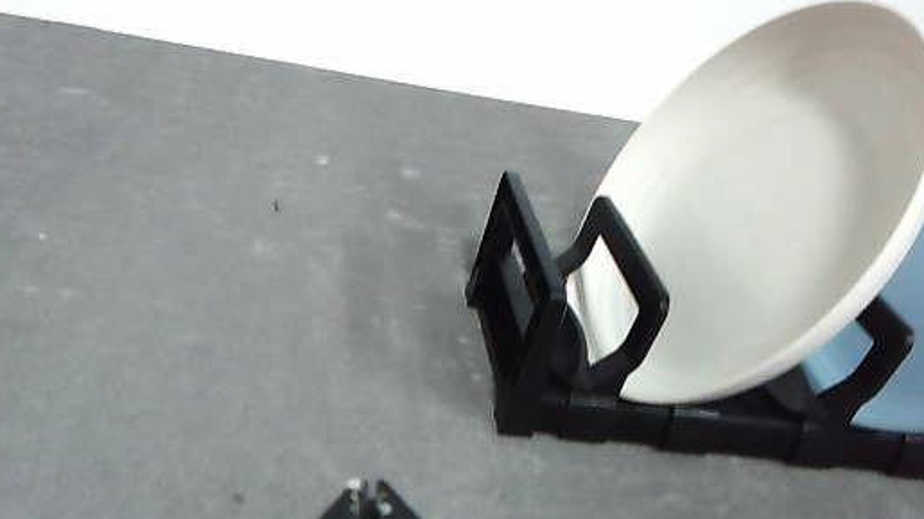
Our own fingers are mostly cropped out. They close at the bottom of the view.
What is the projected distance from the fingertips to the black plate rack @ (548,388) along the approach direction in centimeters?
The black plate rack @ (548,388) is 24 cm ahead.
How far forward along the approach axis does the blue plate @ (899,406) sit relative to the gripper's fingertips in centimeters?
About 25 cm, forward only.
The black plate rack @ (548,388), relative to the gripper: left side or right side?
Confirmed: right.
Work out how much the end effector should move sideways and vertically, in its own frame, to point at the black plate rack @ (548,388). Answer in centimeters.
To center the black plate rack @ (548,388) on the tool axis, the gripper moves 9 cm to the right and 8 cm down.
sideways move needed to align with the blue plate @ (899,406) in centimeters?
For the blue plate @ (899,406): 26 cm to the right.
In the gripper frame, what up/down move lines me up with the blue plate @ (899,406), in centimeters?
The up/down move of the end effector in its own frame that lines it up with the blue plate @ (899,406) is 10 cm down.
